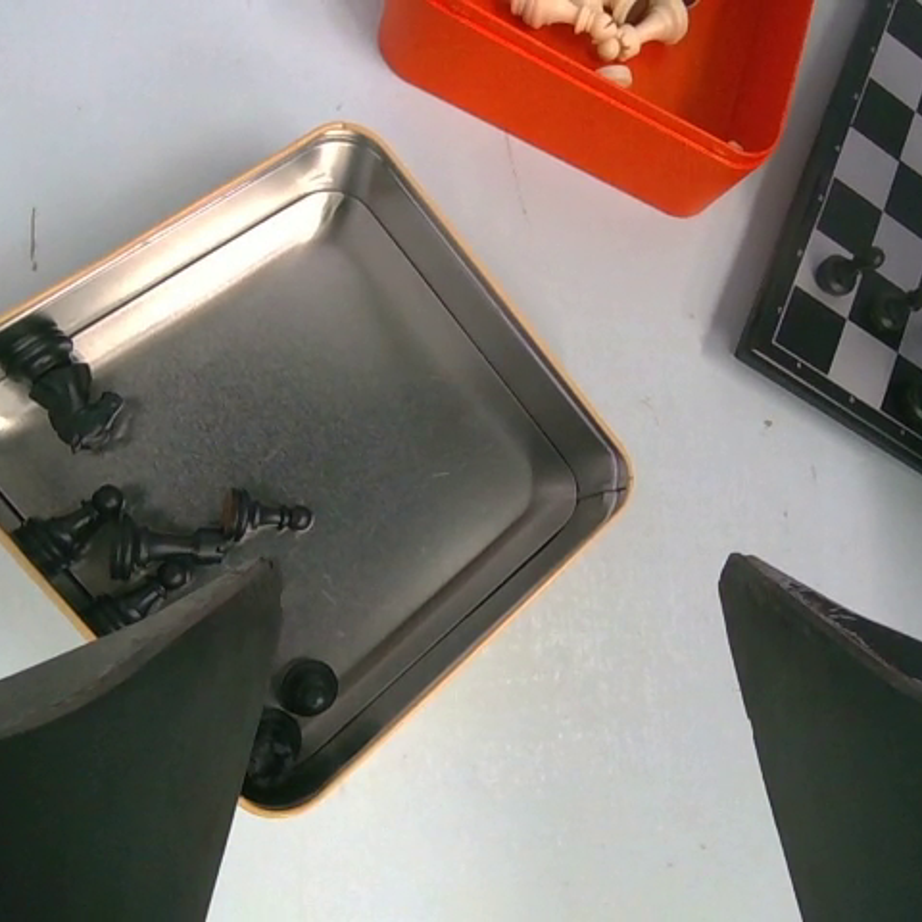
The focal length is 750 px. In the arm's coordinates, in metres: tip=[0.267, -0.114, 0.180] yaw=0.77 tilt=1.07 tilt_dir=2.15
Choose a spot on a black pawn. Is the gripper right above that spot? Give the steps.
Black pawn: pixel (52, 542)
Going straight down, the gripper lands at: (371, 572)
Gap right in the image ≈ -0.110 m
Gap up in the image ≈ 0.008 m
Image right, in the arm's axes = (cos(yaw), sin(yaw)) = (cos(0.77), sin(0.77)) = (0.718, 0.696)
Image up, in the arm's axes = (-sin(yaw), cos(yaw)) = (-0.696, 0.718)
Move = gap right · image right + gap up · image up = -0.110 · (0.718, 0.696) + 0.008 · (-0.696, 0.718) = (-0.085, -0.071) m
New position = tip + move = (0.267, -0.114) + (-0.085, -0.071) = (0.182, -0.185) m
Distance to move = √((-0.085)² + (-0.071)²) = 0.111 m
Lined up (within 0.02 m)? 0.111 ≥ 0.02, so no
